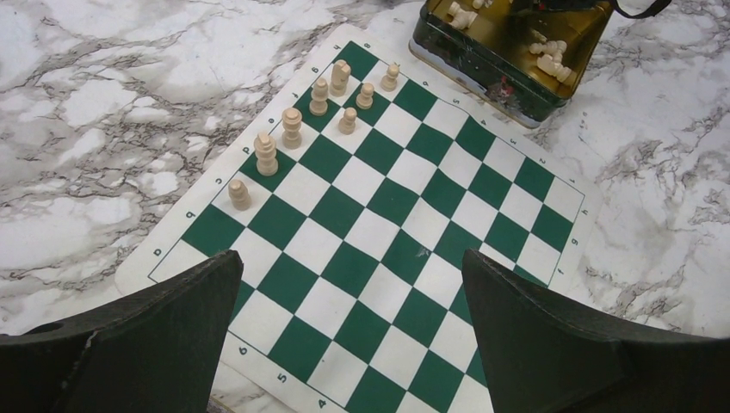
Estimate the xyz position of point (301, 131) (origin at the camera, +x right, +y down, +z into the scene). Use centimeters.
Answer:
(-6.2, -7.5, 34.9)

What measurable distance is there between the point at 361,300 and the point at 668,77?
489 millimetres

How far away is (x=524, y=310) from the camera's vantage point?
0.300ft

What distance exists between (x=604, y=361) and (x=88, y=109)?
0.398 meters

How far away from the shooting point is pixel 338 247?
1.054ft

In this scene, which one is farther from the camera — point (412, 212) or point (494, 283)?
point (412, 212)

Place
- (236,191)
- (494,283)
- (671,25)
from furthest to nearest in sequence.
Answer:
1. (671,25)
2. (236,191)
3. (494,283)

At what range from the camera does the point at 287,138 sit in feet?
1.083

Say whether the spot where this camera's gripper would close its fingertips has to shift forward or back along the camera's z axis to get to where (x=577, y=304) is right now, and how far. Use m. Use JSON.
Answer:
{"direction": "back", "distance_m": 0.058}

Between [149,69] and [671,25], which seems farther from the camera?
[671,25]

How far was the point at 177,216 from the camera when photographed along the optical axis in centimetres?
30.5

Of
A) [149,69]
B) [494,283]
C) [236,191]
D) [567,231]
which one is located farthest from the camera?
[567,231]

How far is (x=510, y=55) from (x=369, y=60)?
0.168 m

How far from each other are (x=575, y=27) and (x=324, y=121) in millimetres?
344

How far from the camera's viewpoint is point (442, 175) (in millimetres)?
362

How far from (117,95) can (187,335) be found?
0.315 meters

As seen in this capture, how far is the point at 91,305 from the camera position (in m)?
0.274

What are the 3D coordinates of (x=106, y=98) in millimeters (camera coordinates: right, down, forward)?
(-231, -99, 325)

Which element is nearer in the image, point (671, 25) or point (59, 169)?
point (59, 169)

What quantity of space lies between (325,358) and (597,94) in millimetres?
424

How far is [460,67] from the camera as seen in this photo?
1.264ft

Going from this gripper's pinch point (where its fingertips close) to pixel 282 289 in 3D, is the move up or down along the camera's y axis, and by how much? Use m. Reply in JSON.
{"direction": "down", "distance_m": 0.045}

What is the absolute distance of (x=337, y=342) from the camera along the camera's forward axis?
296 mm

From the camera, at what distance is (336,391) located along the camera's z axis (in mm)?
285

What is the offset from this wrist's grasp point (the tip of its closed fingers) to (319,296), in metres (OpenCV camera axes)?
(-0.032, 0.051, 0.156)

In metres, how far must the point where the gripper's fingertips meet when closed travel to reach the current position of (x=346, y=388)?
0.183

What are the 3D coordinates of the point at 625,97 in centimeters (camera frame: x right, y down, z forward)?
(31.1, -13.7, 44.6)
